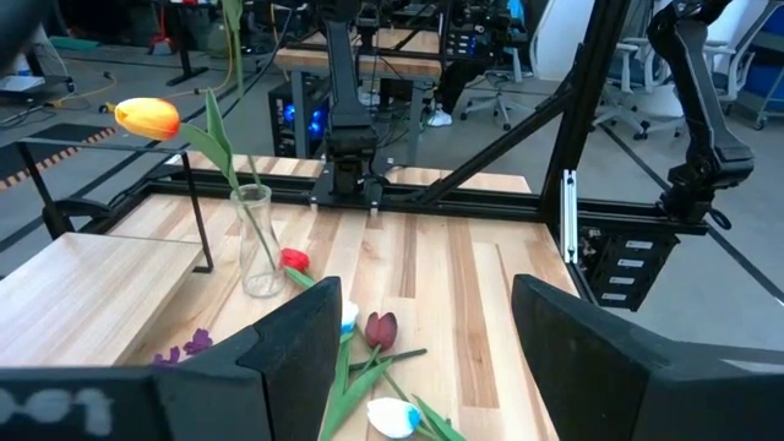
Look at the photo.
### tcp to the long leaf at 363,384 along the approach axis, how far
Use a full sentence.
The approach-axis offset between the TCP and the long leaf at 363,384 is 227 mm.

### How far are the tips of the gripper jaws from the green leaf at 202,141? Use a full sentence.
From the end effector fingertips to the green leaf at 202,141 it is 332 mm.

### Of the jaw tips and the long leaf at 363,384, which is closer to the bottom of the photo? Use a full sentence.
The long leaf at 363,384 is closer to the bottom edge than the jaw tips.

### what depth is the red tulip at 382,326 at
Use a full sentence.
The red tulip at 382,326 sits 451 mm from the camera.

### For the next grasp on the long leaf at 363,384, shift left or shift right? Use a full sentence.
Measured against the claw, the long leaf at 363,384 lies left.

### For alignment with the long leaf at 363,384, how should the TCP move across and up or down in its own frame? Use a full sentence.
To center the long leaf at 363,384 on the tool axis, the gripper moves 43 mm left and 235 mm down.

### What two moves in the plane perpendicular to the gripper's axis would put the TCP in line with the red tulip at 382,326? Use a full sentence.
To center the red tulip at 382,326 on the tool axis, the gripper moves 25 mm left and 208 mm down.

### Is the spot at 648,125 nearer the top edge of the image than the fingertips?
Yes.

